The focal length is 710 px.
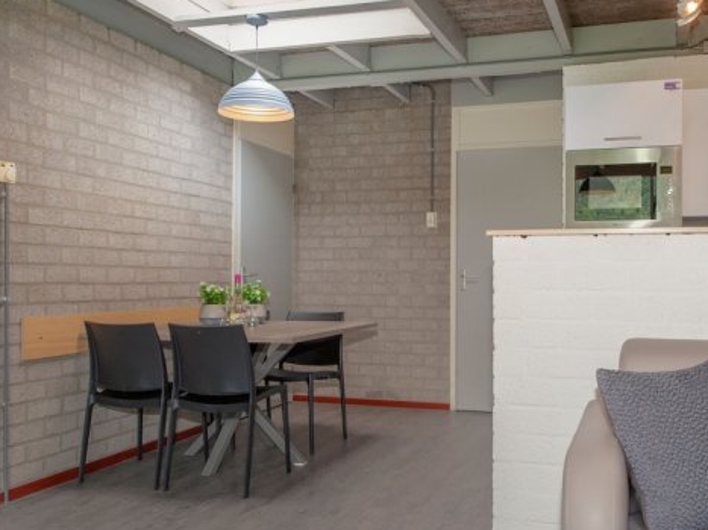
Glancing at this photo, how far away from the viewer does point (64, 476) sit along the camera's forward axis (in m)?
4.00

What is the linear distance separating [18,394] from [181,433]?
4.74 feet

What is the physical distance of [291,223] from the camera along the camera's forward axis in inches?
259

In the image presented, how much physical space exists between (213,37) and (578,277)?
3.19 metres

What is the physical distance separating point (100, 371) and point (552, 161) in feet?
12.3

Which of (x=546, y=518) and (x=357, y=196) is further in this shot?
(x=357, y=196)

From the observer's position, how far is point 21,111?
148 inches

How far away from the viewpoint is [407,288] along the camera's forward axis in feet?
20.4

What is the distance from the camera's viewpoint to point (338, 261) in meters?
6.51

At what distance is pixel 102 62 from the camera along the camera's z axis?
4282 millimetres

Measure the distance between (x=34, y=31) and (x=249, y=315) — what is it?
1.92 meters

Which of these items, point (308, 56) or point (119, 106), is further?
point (308, 56)

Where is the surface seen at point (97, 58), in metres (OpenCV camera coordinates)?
(-1.49, -1.21, 4.25)

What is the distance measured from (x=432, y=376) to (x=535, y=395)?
365cm

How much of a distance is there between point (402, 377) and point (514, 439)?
3718 mm

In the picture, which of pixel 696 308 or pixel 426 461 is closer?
pixel 696 308

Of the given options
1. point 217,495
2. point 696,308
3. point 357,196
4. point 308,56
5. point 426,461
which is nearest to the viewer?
point 696,308

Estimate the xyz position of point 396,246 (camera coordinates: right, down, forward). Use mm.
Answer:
(382, -169, 6283)

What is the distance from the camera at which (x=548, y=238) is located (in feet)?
8.14

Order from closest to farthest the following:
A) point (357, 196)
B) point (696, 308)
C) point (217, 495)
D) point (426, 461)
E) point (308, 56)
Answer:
point (696, 308)
point (217, 495)
point (426, 461)
point (308, 56)
point (357, 196)

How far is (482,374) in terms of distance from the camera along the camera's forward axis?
5886 millimetres

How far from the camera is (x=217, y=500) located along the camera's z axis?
11.8ft

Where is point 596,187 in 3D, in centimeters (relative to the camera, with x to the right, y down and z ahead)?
(136, -44, 388)
